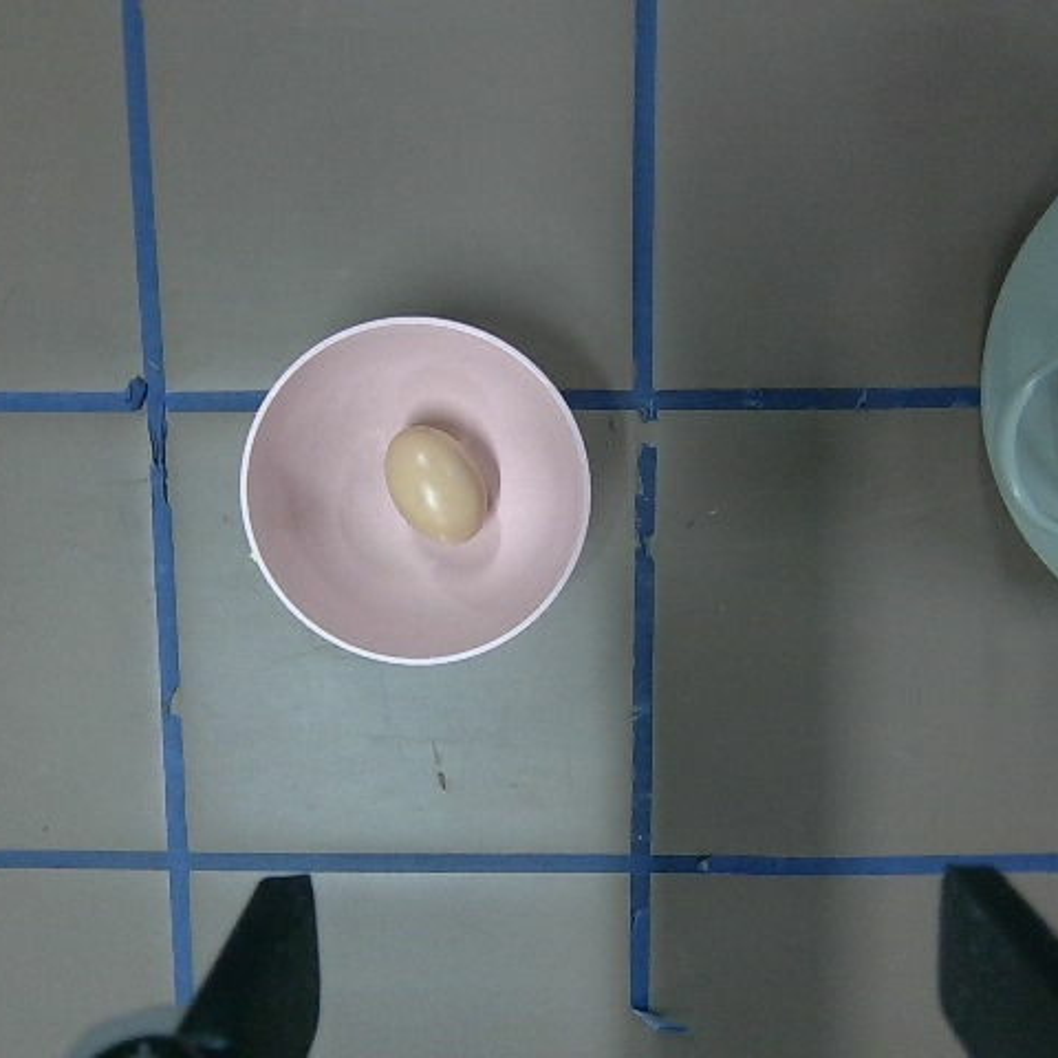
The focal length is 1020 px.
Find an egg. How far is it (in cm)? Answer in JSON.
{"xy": [437, 479], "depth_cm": 46.0}
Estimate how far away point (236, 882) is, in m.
0.535
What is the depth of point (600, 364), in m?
0.494
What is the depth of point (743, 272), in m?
0.486
